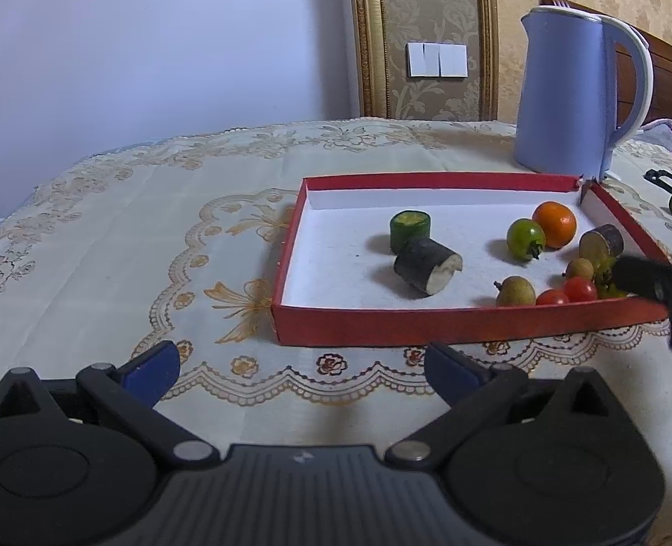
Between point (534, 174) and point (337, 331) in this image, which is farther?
point (534, 174)

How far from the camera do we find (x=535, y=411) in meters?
0.08

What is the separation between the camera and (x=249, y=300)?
0.872ft

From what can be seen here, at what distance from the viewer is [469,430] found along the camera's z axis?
6.9 cm

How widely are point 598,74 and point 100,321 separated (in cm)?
60.2

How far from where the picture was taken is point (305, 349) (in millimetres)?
229

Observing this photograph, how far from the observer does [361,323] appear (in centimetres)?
21.3

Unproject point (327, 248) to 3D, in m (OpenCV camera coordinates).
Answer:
(-0.007, -0.021, 0.315)

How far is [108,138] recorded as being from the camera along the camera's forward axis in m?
0.83

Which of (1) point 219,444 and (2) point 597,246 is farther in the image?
(2) point 597,246

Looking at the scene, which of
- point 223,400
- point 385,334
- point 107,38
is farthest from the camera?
point 107,38

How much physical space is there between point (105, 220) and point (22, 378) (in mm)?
389

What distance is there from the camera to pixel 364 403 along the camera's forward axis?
0.644ft

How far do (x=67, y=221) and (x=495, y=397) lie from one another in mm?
516

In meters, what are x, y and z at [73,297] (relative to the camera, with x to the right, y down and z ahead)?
(-0.234, 0.025, 0.274)

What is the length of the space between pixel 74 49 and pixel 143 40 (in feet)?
0.68

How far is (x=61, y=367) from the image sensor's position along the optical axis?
8.20 inches
